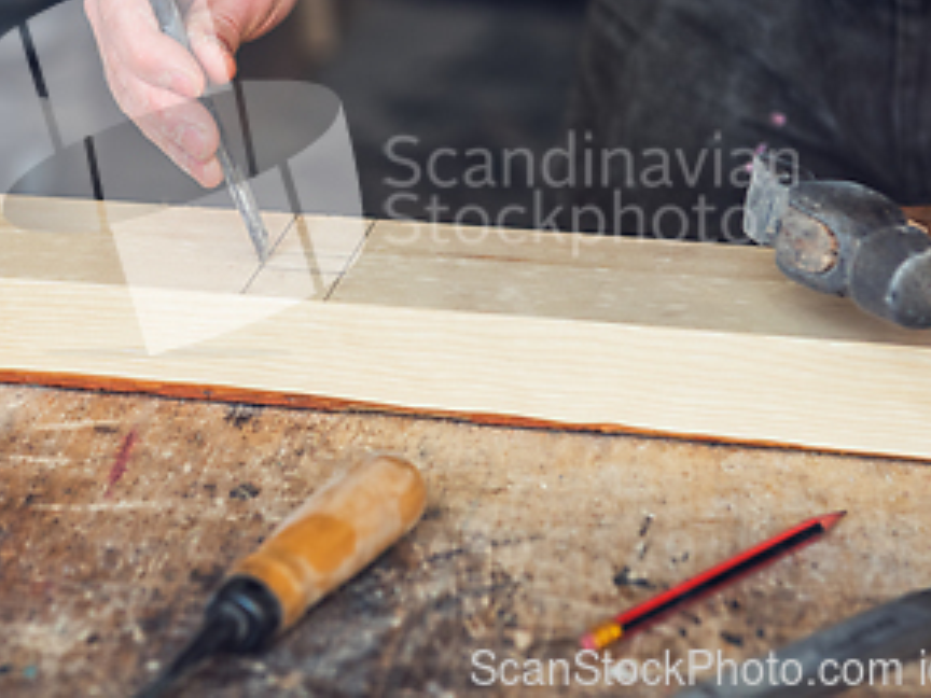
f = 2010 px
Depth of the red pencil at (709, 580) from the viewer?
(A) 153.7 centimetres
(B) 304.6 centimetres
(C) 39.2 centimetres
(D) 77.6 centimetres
D
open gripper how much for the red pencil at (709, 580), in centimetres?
0.7 centimetres
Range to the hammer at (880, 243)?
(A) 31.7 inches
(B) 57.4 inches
A
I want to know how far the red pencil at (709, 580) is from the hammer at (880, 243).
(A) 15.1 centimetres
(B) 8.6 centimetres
A
